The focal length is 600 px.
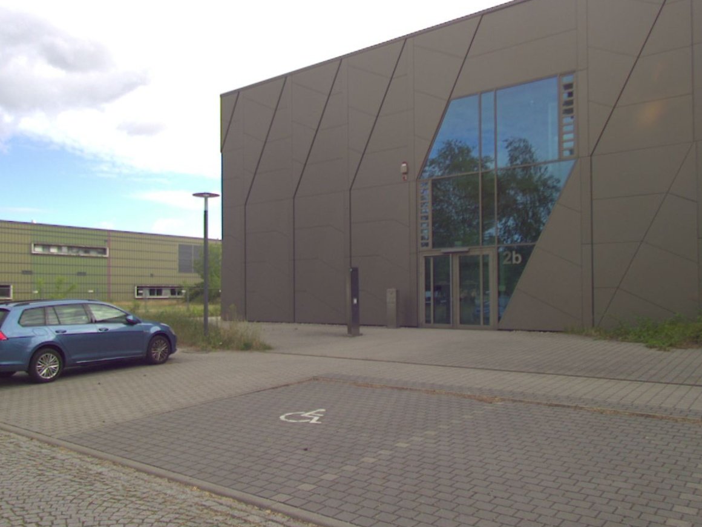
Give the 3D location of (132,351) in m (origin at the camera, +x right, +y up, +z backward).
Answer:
(-4.53, -1.76, -12.09)

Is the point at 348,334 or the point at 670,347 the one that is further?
the point at 348,334

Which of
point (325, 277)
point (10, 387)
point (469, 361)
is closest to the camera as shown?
point (10, 387)

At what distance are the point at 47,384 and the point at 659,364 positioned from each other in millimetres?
11074

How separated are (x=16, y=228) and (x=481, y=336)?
6965 centimetres

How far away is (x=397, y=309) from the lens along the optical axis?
804 inches

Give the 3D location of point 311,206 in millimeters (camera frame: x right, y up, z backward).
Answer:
(-1557, 2141, -23497)

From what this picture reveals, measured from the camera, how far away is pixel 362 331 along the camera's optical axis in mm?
19776

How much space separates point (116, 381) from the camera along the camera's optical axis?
1043 centimetres

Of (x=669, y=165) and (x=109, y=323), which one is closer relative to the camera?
(x=109, y=323)

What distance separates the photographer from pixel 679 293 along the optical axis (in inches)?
648

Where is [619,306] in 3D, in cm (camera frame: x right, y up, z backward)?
(726, -114, -1724)

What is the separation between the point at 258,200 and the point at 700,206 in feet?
50.6

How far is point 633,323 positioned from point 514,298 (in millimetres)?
3281

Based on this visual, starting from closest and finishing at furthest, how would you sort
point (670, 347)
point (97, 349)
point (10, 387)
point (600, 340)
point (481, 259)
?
1. point (10, 387)
2. point (97, 349)
3. point (670, 347)
4. point (600, 340)
5. point (481, 259)

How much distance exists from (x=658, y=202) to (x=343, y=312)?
10590 mm

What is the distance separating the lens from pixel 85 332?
36.6 feet

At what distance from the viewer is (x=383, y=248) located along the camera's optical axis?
70.7 feet

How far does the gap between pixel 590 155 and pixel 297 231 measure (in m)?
10.9

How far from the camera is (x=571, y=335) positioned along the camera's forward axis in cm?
1674

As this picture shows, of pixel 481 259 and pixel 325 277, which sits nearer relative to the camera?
pixel 481 259

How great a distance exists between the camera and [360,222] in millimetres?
22181

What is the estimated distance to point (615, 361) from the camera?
38.9 feet
